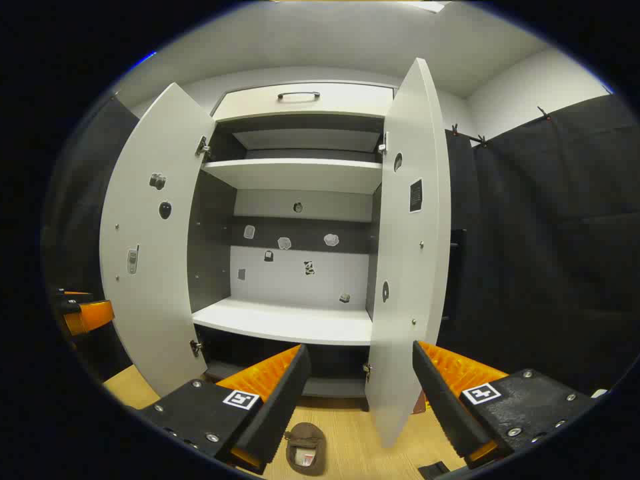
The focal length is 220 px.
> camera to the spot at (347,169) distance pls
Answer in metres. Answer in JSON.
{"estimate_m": 0.510}
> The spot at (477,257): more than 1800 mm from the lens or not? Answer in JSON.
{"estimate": false}
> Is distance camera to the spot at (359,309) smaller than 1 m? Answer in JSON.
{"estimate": true}
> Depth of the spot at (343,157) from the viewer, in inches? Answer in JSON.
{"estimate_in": 28.6}
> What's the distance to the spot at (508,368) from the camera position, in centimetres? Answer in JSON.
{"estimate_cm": 52.7}
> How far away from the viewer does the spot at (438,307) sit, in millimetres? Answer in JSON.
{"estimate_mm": 172}
